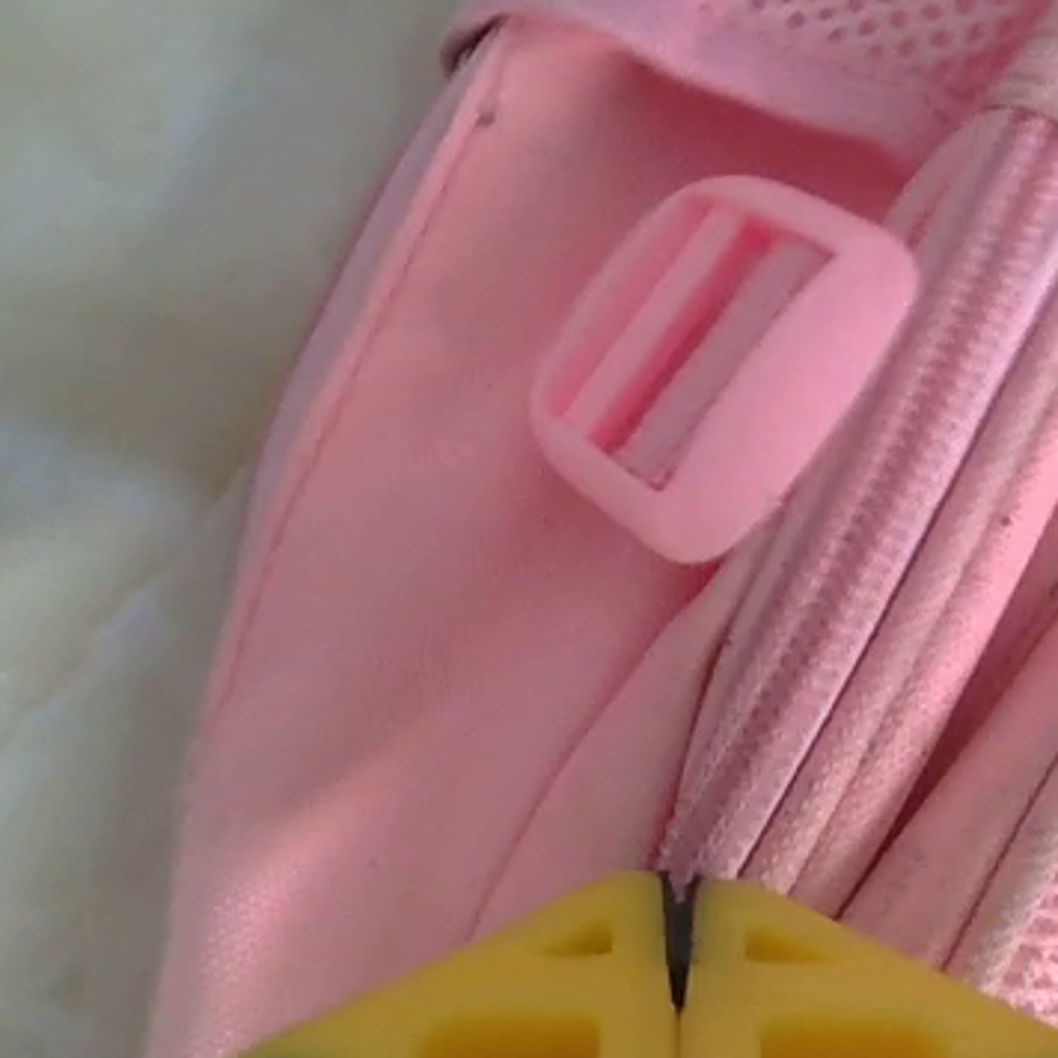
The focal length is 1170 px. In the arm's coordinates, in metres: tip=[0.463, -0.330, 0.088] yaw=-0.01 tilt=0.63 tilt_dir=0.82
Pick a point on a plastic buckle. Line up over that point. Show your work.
Plastic buckle: at (705, 367)
Where the gripper would land: (590, 883)
Gap right in the picture: about 0.006 m
Gap up in the picture: about 0.048 m
Picture right, in the arm's axes = (cos(yaw), sin(yaw)) = (cos(-0.01), sin(-0.01)) = (1.000, -0.010)
Picture up, in the arm's axes = (-sin(yaw), cos(yaw)) = (0.010, 1.000)
Move = gap right * picture right + gap up * picture up = 0.006 * (1.000, -0.010) + 0.048 * (0.010, 1.000) = (0.006, 0.048) m
Target = tip + move = (0.463, -0.330) + (0.006, 0.048) = (0.469, -0.282) m
Length of the move = sqrt(0.006^2 + 0.048^2) = 0.048 m
Lined up before the move (within 0.02 m)? 0.048 >= 0.02, so no
